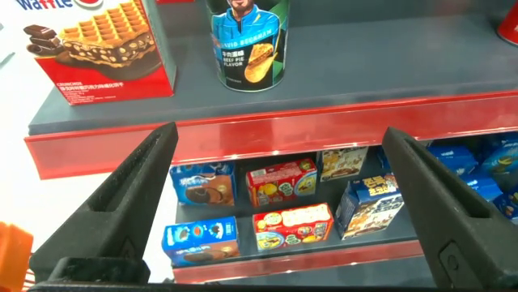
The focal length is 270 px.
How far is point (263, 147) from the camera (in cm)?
23.1
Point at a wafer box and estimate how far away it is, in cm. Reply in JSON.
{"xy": [102, 49], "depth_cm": 19.6}
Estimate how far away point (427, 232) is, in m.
0.09
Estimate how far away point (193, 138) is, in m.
0.22
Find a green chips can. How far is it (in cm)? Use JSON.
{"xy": [248, 45], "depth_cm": 20.2}
